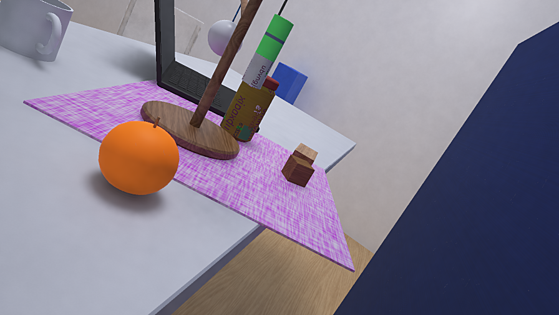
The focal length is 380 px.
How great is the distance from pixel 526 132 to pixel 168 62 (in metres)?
0.756

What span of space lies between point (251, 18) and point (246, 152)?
0.206m

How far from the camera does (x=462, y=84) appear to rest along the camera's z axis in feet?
8.282

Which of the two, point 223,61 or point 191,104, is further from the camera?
point 191,104

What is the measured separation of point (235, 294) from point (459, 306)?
110.8 centimetres

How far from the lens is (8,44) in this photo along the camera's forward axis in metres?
0.484

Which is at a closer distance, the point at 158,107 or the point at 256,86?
the point at 256,86

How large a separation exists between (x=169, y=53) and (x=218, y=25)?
0.289 m

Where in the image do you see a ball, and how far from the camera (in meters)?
(221,35), 0.581 meters

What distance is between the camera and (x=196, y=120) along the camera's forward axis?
1.756 ft

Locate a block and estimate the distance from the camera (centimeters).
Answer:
(297, 170), 57.9 centimeters

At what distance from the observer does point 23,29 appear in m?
0.482

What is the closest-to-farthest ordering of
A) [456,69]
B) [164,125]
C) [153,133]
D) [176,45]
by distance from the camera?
[153,133] → [164,125] → [176,45] → [456,69]

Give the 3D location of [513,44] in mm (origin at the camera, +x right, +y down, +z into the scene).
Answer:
(1484, -714, 2403)

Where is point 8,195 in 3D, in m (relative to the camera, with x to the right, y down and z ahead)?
(-0.177, 0.025, 0.248)

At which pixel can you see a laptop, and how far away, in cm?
(178, 72), 85.1 cm

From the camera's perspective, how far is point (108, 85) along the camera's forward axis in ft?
1.853

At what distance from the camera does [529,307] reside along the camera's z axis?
0.433 metres

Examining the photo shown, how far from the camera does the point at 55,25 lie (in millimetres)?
473

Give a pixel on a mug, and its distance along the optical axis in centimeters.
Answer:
[34, 27], 48.5 centimeters

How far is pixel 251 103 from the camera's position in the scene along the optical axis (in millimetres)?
619
